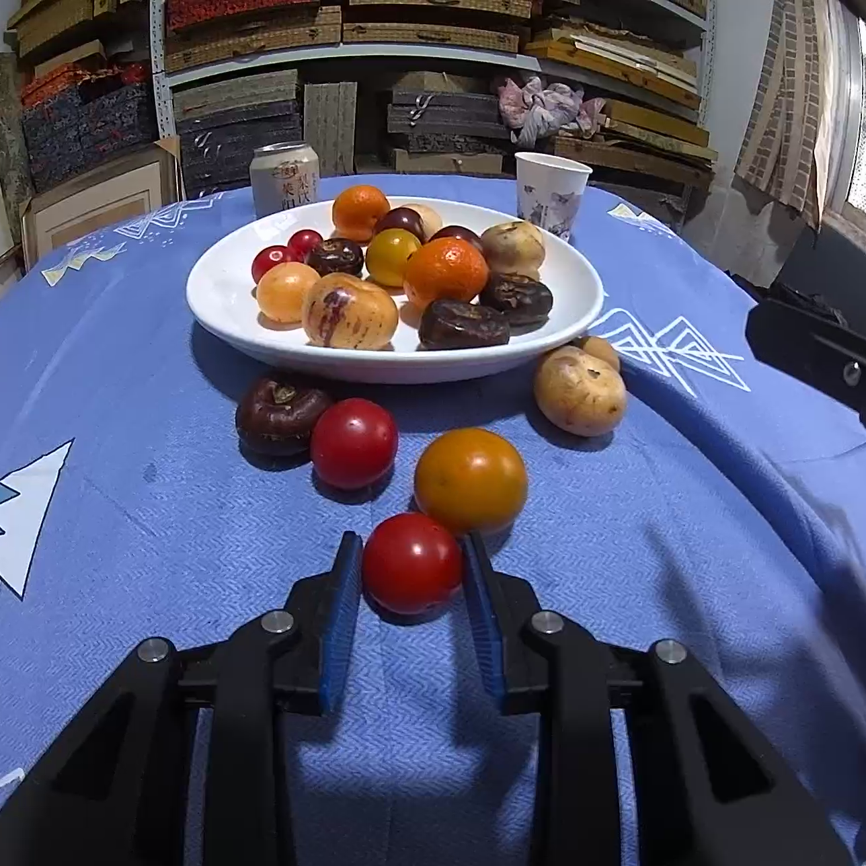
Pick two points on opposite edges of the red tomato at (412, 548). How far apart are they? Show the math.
Actual span ~ 3.1 cm
Endpoints: (412, 512), (412, 614)
Span in pixels = 614 - 512 = 102 px
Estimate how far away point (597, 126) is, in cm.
93.7
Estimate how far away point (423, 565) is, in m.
0.113
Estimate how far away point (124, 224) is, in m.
0.417
